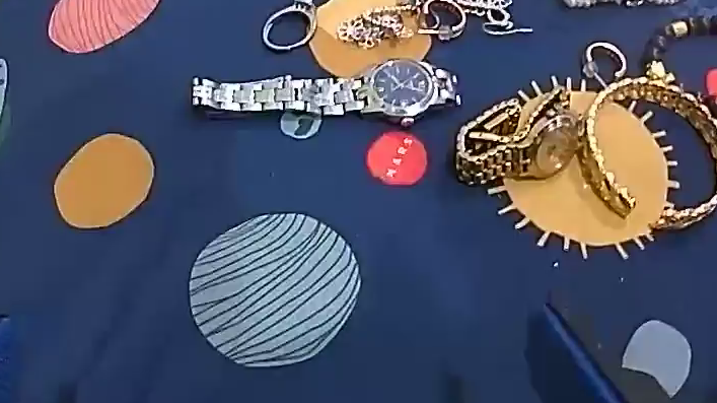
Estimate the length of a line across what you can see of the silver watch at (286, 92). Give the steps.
Actual size ≈ 8.8 cm
Edges: (192, 92), (457, 92)
Size in pixels = 457 - 192 = 265 px
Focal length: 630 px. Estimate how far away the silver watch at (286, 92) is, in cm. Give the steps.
Distance = focal length × actual size / size in pixels = 630 × 8.8 / 265 = 20.9 cm
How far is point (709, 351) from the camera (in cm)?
14.4
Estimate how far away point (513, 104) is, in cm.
18.9
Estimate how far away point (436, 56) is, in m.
0.21
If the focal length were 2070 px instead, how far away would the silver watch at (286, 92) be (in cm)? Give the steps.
Distance = focal length × actual size / size in pixels = 2070 × 8.8 / 265 = 68.7 cm
